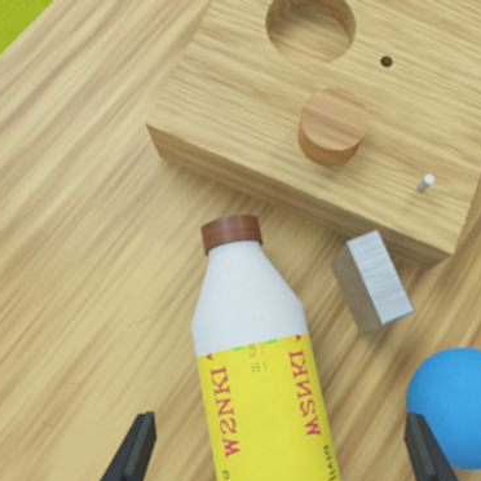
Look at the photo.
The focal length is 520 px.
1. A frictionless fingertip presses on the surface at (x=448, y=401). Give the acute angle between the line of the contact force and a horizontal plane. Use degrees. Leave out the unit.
53
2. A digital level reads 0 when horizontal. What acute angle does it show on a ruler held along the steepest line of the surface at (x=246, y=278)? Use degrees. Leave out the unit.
26
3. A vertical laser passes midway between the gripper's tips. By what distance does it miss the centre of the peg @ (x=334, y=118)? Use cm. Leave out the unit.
13.6
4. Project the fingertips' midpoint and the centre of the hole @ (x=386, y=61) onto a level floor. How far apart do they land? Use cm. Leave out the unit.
18.9
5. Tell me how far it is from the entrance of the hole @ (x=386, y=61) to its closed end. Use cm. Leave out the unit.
0.8
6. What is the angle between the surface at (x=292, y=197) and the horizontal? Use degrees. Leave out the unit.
90
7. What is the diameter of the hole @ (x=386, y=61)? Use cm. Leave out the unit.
0.7
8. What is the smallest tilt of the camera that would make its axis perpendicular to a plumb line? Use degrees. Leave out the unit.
76
